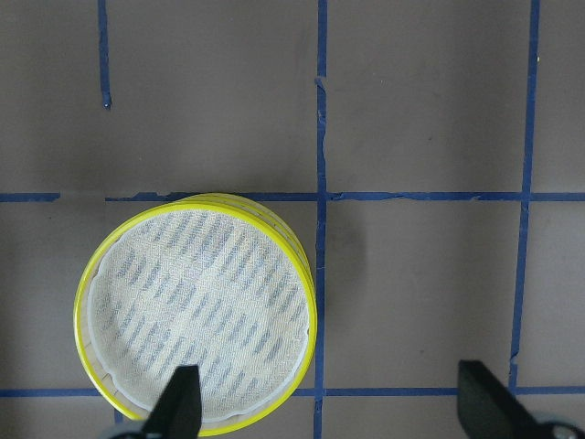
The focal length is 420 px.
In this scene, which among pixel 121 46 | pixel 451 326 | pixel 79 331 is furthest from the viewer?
pixel 451 326

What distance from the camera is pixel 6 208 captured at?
0.487 metres

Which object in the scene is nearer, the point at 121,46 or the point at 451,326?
the point at 121,46

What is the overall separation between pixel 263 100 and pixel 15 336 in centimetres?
40.7

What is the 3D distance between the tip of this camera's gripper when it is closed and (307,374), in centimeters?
37.9

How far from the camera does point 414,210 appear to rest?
49.1cm

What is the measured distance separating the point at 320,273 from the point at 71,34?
383 millimetres

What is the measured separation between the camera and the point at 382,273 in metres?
0.500

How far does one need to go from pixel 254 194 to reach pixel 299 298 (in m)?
0.140

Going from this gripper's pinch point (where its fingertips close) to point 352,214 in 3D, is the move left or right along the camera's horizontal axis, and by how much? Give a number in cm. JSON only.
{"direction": "right", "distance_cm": 5.6}

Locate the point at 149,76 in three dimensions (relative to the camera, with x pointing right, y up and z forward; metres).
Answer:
(-0.159, 0.160, 0.469)

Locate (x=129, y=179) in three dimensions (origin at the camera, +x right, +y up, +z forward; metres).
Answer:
(-0.187, 0.047, 0.484)

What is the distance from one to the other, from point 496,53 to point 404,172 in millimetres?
164

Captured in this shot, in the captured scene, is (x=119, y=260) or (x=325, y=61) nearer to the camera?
(x=119, y=260)

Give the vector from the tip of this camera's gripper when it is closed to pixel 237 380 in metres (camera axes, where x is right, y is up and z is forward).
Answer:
(-0.068, -0.101, 0.260)

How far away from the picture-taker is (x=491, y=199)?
49.0 cm

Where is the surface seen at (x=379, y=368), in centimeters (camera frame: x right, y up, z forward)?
(10.5, -17.9, 51.5)

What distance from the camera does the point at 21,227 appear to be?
1.607 ft

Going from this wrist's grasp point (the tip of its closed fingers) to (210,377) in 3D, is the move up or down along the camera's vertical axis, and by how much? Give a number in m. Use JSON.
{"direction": "down", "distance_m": 0.097}

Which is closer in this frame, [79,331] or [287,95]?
[79,331]

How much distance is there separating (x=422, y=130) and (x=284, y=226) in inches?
7.55

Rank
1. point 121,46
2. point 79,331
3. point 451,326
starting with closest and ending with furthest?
point 79,331 < point 121,46 < point 451,326

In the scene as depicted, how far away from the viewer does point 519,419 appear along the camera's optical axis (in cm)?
11.1

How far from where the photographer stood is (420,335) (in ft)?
1.675

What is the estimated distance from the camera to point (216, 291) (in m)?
0.417

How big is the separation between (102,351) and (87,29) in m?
0.342

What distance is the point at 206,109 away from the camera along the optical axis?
474 millimetres
